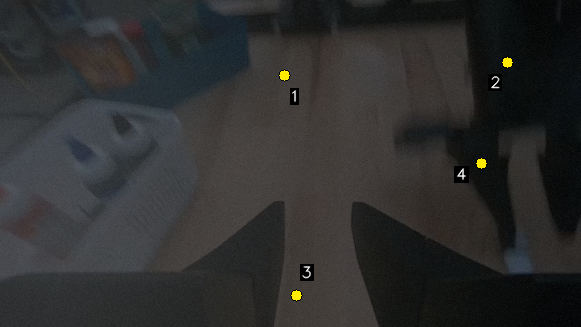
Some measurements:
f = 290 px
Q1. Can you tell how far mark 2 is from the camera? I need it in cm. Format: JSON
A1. {"value_cm": 18.9}

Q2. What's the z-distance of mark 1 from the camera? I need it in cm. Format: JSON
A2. {"value_cm": 46.8}

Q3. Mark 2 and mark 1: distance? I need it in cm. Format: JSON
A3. {"value_cm": 32.7}

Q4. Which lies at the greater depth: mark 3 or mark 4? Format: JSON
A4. {"value": "mark 3"}

